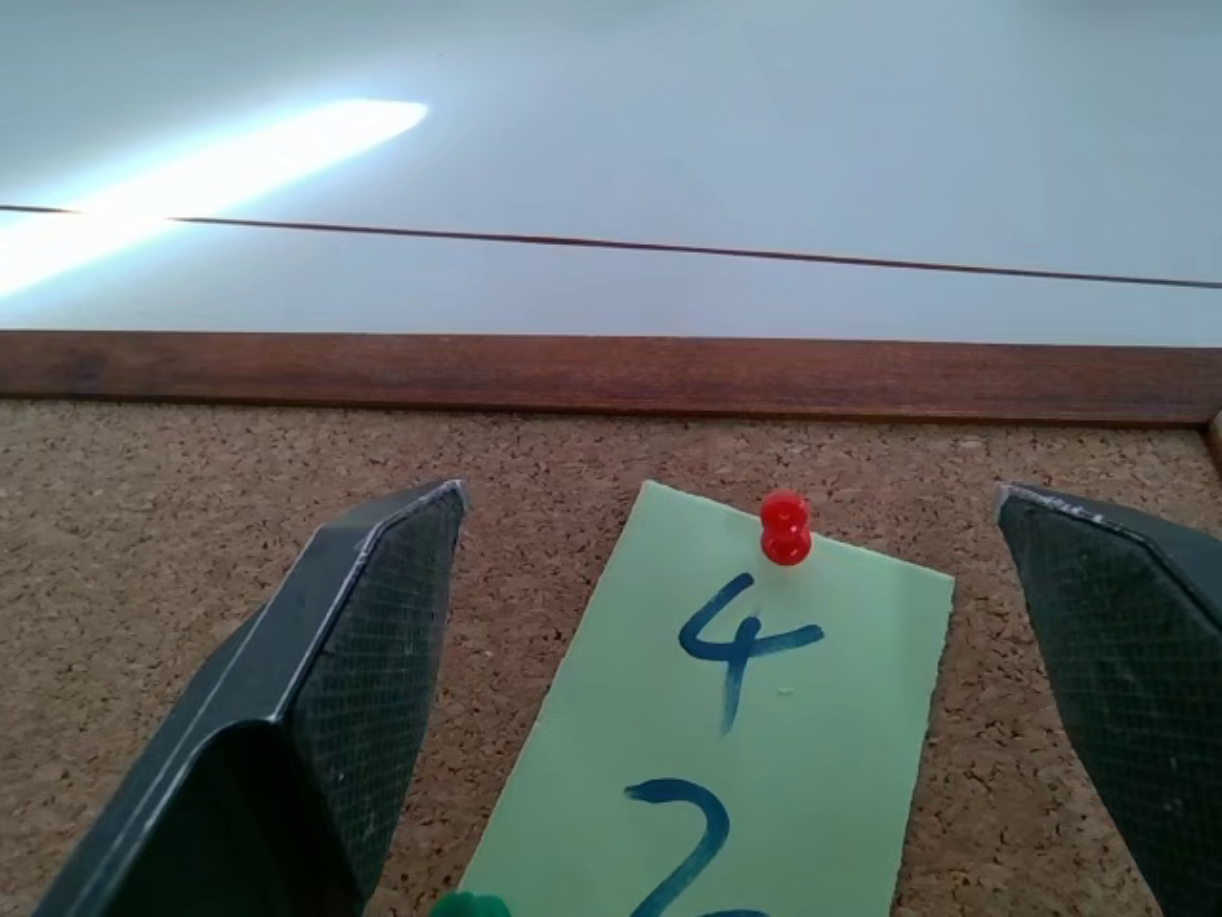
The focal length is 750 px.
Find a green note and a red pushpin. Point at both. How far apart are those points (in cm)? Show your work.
Green note: pixel (737, 734), depth ≈ 10.9 cm
Red pushpin: pixel (781, 530), depth ≈ 12.3 cm
Difference in the image plane ≈ 3.0 cm
Depth difference = 12.3 - 10.9 = 1.4 cm
Distance = sqrt(difference in the image plane^2 + depth difference^2) = sqrt(3.0^2 + 1.4^2) = 3.3 cm
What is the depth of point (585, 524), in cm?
13.1
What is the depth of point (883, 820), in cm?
10.1
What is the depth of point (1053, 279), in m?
0.174
